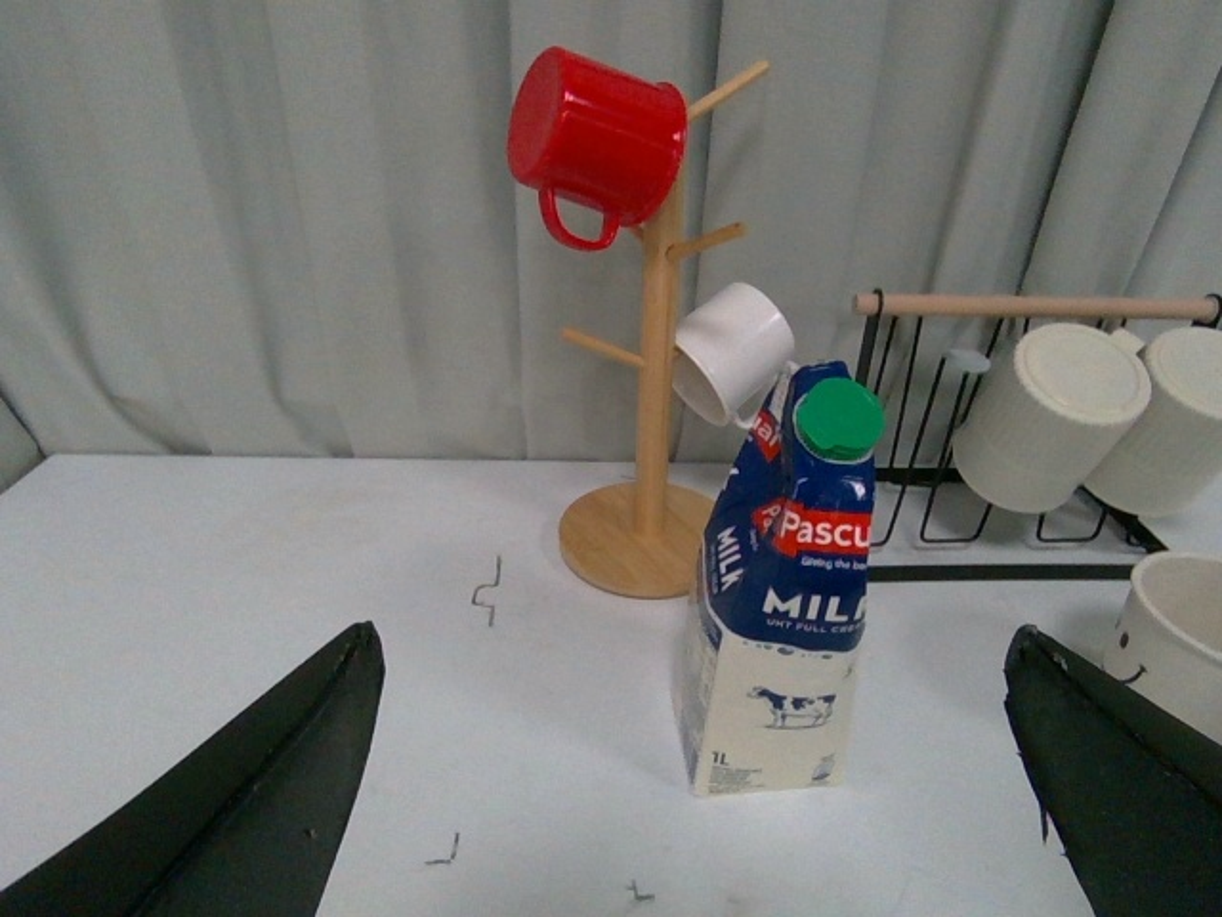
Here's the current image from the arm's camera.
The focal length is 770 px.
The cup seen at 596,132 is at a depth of 35.6 centimeters.
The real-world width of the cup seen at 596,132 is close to 8.8 centimeters.
